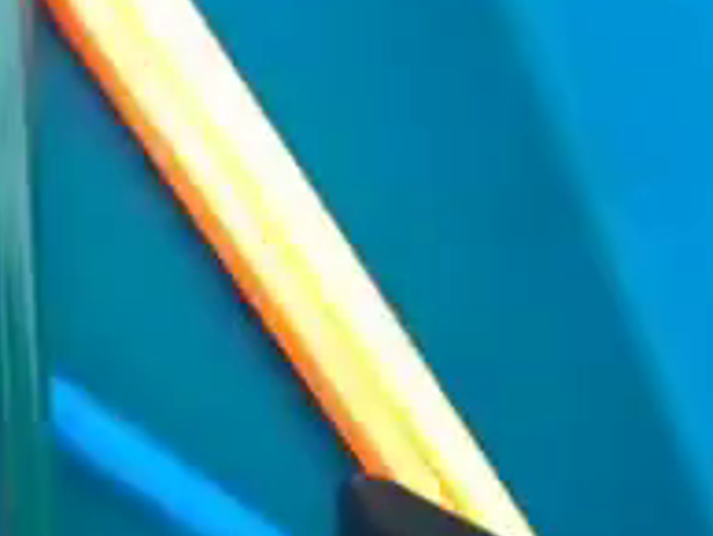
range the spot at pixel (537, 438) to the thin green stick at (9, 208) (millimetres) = 82
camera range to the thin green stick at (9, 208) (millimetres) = 139
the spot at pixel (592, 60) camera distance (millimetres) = 173
